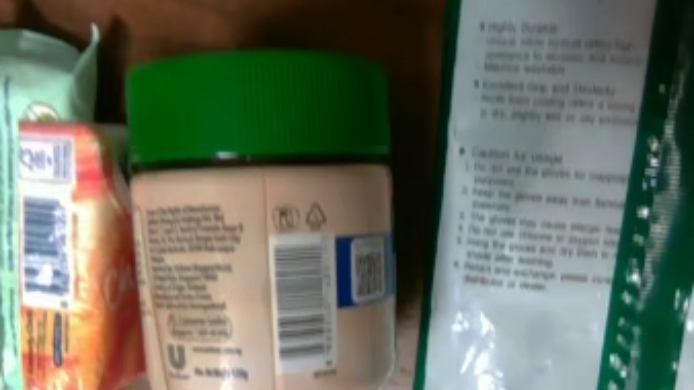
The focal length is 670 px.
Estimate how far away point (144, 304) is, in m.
0.16
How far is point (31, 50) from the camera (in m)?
0.21
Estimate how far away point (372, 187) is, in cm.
16.0
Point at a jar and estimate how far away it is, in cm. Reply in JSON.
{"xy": [259, 124], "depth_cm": 14.4}
